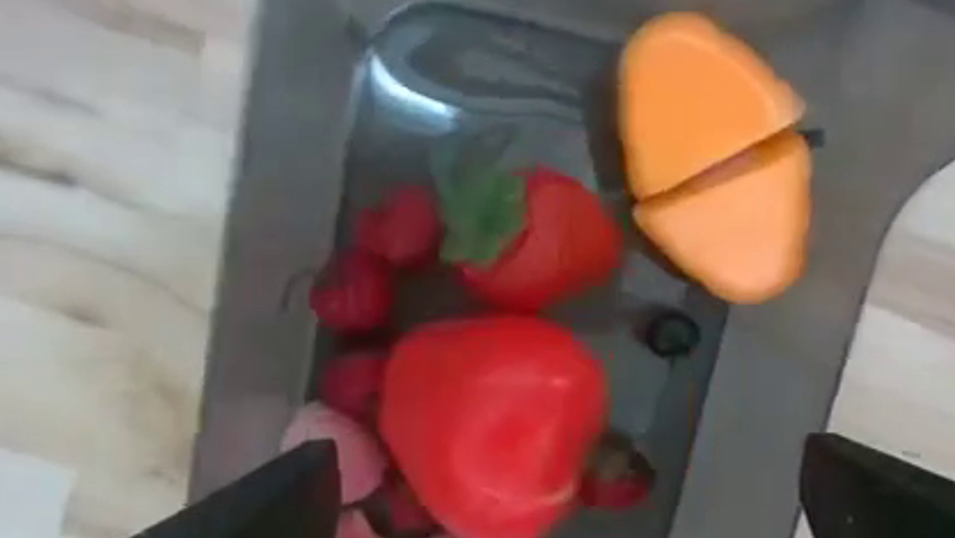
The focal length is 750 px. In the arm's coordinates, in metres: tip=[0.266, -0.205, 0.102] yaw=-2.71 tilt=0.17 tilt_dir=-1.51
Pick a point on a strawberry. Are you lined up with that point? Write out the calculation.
Strawberry: at (523, 230)
Where the gripper would land: (535, 370)
Error right in the picture ≈ -0.001 m
Error up in the picture ≈ 0.029 m
Picture right, in the arm's axes = (cos(yaw), sin(yaw)) = (cos(-2.71), sin(-2.71)) = (-0.908, -0.418)
Picture up, in the arm's axes = (-sin(yaw), cos(yaw)) = (0.418, -0.908)
Move = error right * picture right + error up * picture up = -0.001 * (-0.908, -0.418) + 0.029 * (0.418, -0.908) = (0.013, -0.026) m
Target = tip + move = (0.266, -0.205) + (0.013, -0.026) = (0.279, -0.231) m
Length of the move = sqrt(0.013^2 + (-0.026)^2) = 0.029 m
Lined up (within 0.02 m)? 0.029 >= 0.02, so no
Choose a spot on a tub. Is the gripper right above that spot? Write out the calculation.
Tub: at (282, 264)
Where the gripper would land: (535, 370)
Error right in the picture ≈ -0.067 m
Error up in the picture ≈ 0.018 m
Picture right, in the arm's axes = (cos(yaw), sin(yaw)) = (cos(-2.71), sin(-2.71)) = (-0.908, -0.418)
Picture up, in the arm's axes = (-sin(yaw), cos(yaw)) = (0.418, -0.908)
Move = error right * picture right + error up * picture up = -0.067 * (-0.908, -0.418) + 0.018 * (0.418, -0.908) = (0.068, 0.012) m
Target = tip + move = (0.266, -0.205) + (0.068, 0.012) = (0.334, -0.193) m
Length of the move = sqrt(0.068^2 + 0.012^2) = 0.069 m
Lined up (within 0.02 m)? 0.069 >= 0.02, so no
